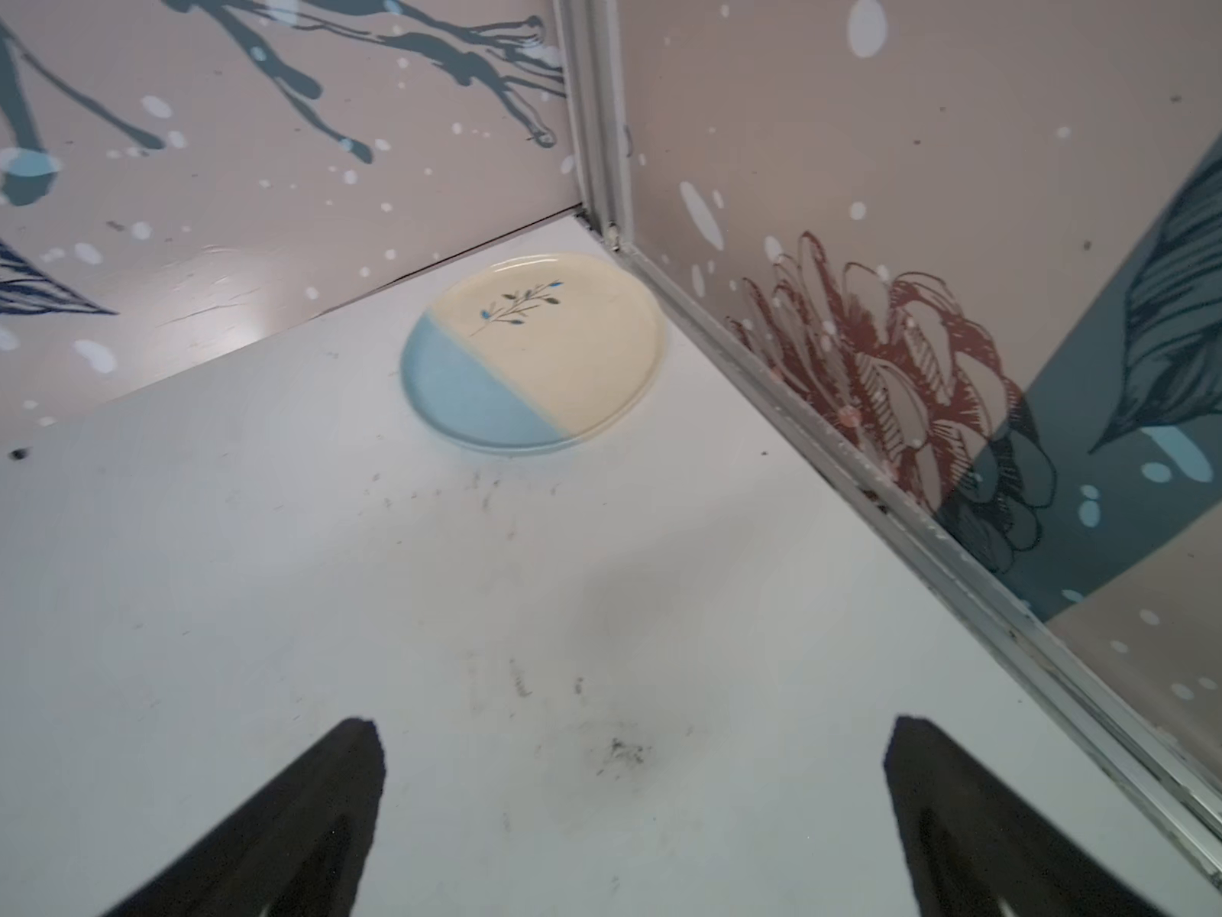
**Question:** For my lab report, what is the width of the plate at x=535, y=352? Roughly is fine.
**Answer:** Around 20 cm across.

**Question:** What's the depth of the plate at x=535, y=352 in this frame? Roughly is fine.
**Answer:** Approximately 40 cm.

